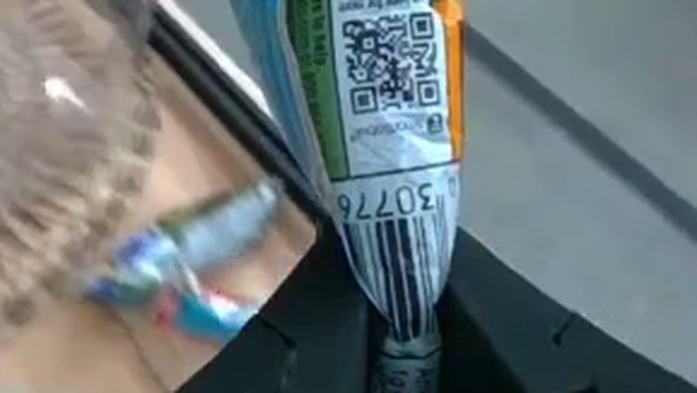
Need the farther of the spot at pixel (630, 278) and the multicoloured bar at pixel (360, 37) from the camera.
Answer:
spot at pixel (630, 278)
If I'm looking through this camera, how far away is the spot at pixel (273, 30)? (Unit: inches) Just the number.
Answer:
3.5
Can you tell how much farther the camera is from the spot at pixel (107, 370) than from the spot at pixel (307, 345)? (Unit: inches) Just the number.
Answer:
13.7
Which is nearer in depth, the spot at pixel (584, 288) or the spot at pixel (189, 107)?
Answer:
spot at pixel (189, 107)
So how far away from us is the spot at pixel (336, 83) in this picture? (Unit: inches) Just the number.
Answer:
3.3
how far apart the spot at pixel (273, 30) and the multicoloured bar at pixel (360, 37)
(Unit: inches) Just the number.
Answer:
0.4
